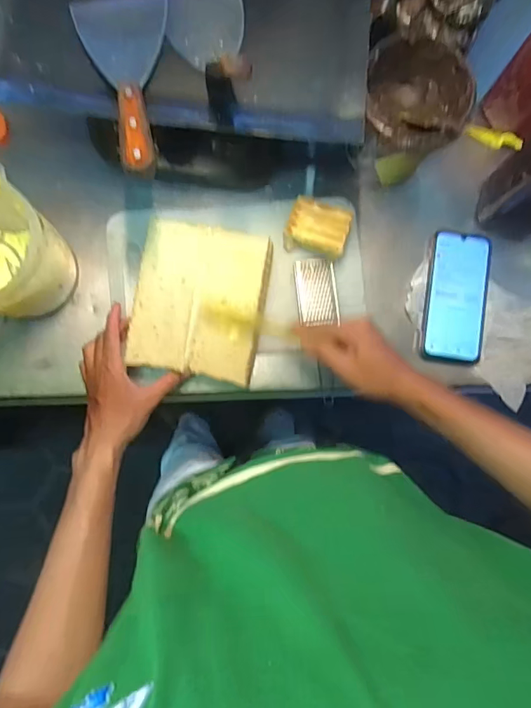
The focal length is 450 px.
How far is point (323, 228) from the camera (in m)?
0.555
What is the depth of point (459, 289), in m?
0.589
